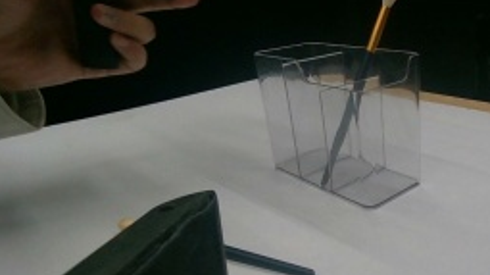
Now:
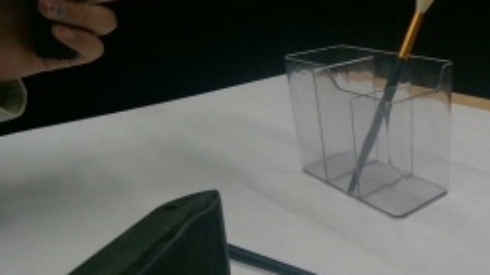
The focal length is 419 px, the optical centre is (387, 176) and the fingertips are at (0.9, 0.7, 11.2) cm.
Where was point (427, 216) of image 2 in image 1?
[399, 206]
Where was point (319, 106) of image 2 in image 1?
[290, 100]
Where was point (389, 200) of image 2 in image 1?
[361, 192]
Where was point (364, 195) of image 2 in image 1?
[336, 188]
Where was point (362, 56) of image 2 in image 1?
[332, 51]
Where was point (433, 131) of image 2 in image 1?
[403, 124]
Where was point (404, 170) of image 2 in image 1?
[375, 163]
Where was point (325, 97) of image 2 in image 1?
[295, 90]
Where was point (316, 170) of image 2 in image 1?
[289, 166]
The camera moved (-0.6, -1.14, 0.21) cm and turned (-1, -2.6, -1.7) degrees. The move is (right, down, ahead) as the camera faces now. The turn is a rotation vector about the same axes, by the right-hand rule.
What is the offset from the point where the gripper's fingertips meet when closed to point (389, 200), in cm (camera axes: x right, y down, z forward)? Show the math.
Match in image 1: (361, 192)
Lens distortion: small
Without the rotation = (361, 192) rotated by (1, 2.6, 1.7) degrees = (380, 184)
Disparity in y = 184 - 200 = -16 px
Pixels from centre = 184 - 176 = 8 px
Depth = (focal length · move down - pixels from centre · move ahead) / disparity = (419 · (-1.14) - 8 · 0.21) / (-16) = (-477.66 - 1.68) / (-16) = -479.34 / (-16) = 30.0 cm
Right of the camera = (x - centre x) · depth / focal length = (389 - 387) · 30.0 / 419 = 0.1 cm
Down from the camera = (y - centre y) · depth / focal length = (200 - 176) · 30.0 / 419 = 1.7 cm
Offset = (right, down, depth) - fingertips = (0.1, 1.7, 30.0) - (0.9, 0.7, 11.2) = (-0.8, 1.0, 18.8) cm
Is that point where the fingertips would close? no
